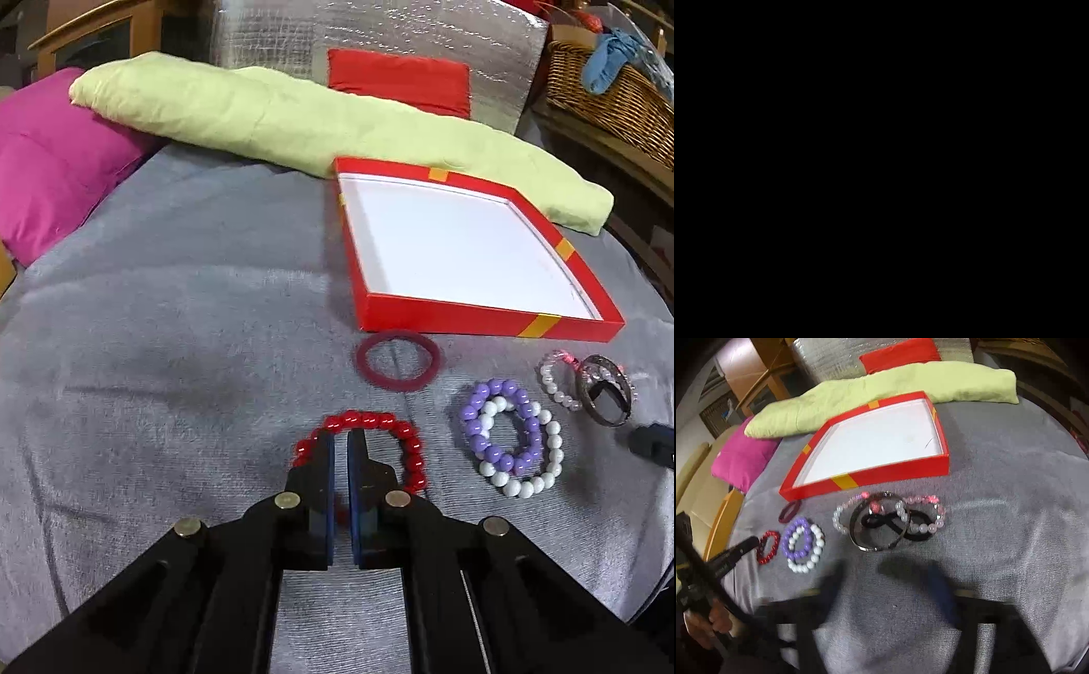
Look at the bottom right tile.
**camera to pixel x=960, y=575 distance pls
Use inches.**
4.4 inches

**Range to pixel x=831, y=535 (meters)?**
0.173 meters

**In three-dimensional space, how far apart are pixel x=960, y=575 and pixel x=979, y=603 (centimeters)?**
4.8 centimeters

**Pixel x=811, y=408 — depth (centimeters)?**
33.0 centimeters

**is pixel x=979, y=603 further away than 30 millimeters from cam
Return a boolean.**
true

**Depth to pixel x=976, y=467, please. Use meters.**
0.160 meters

